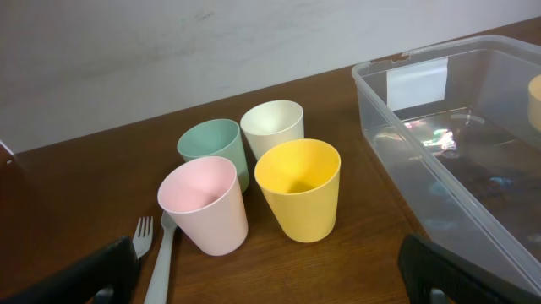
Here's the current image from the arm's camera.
Relative to my fingers, the pale green cup is on my left.
The axial distance from the jaws to the pale green cup is 26.6 centimeters.
Relative to the jaws, the side-to-side position of the container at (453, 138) is 23.6 centimeters right.
In the gripper's forward direction, the gap from the tips to the container measures 25.6 centimeters.
